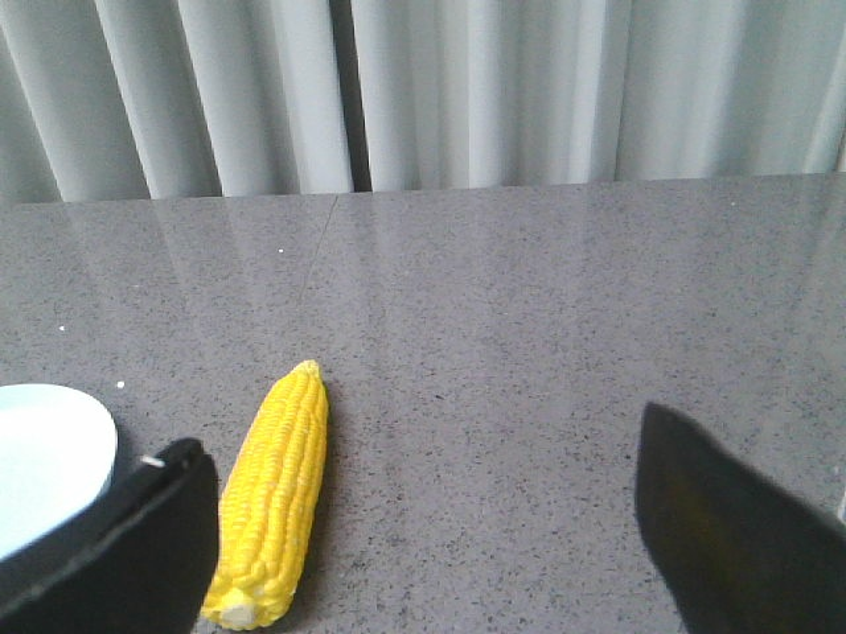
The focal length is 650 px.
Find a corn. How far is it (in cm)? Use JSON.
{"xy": [275, 493], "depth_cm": 31.9}
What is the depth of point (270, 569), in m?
0.291
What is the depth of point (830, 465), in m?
0.374
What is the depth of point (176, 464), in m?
0.101
